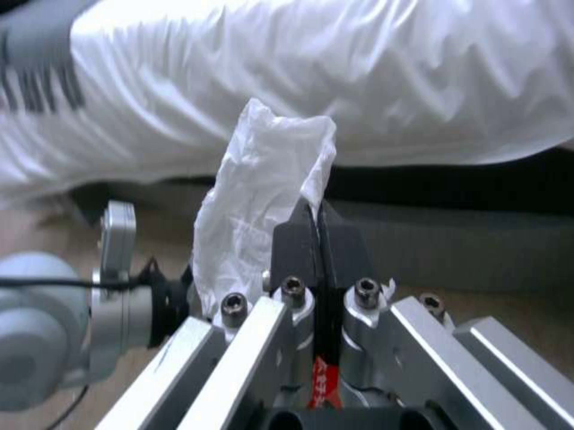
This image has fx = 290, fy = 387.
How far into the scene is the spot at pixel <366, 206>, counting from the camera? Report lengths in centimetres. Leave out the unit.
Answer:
57.1
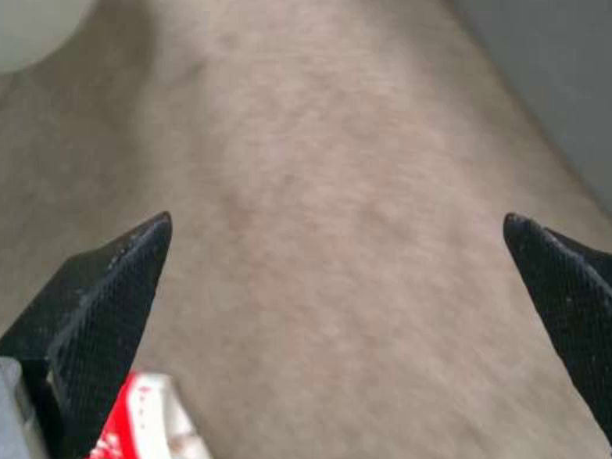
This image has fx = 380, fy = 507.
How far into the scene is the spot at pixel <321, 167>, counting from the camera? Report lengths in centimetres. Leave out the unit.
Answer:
35.5
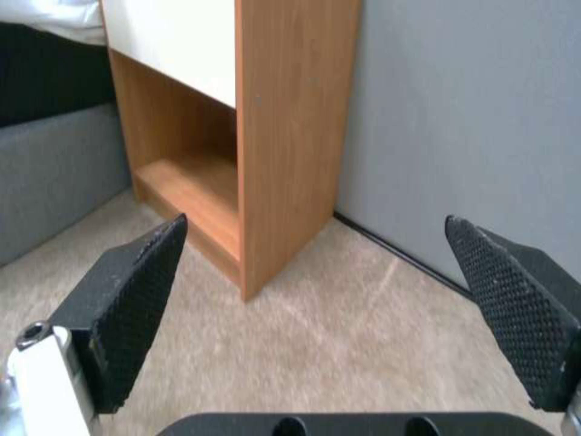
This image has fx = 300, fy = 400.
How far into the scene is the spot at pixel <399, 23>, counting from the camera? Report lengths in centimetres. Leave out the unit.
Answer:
52.5
